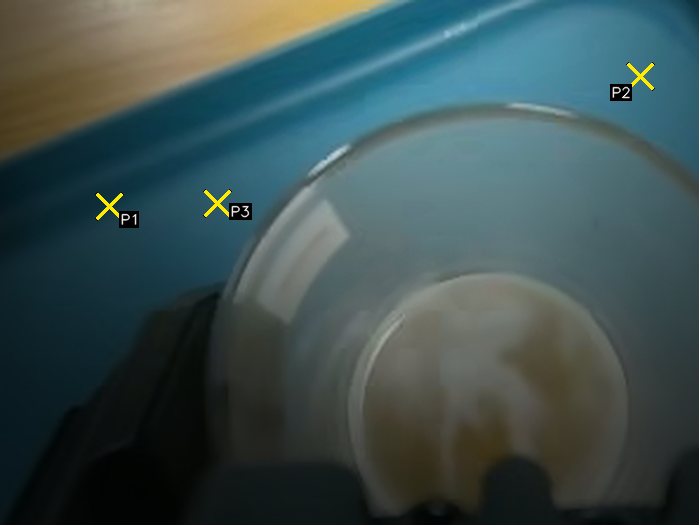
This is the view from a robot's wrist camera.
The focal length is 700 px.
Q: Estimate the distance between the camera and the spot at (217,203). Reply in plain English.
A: In camera coordinates, the spot at (217,203) has a depth of 19.3 cm.
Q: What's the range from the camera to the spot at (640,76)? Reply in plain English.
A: Looking through the camera, the spot at (640,76) is about 18.7 cm away.
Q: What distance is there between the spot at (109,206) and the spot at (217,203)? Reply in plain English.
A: The straight-line distance between the spot at (109,206) and the spot at (217,203) is 2.7 cm.
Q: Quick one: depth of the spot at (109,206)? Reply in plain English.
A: Seen from the camera, the spot at (109,206) lies at a depth of 19.6 cm.
